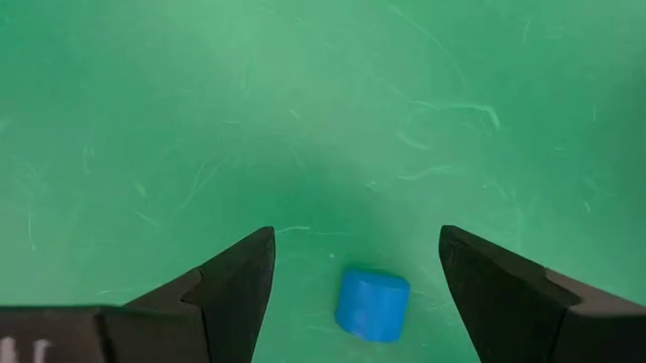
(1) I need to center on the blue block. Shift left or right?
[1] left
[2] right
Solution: 2
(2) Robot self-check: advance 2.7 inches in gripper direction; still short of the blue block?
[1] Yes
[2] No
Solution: 2
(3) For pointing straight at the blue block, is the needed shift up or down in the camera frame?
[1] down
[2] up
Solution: 1
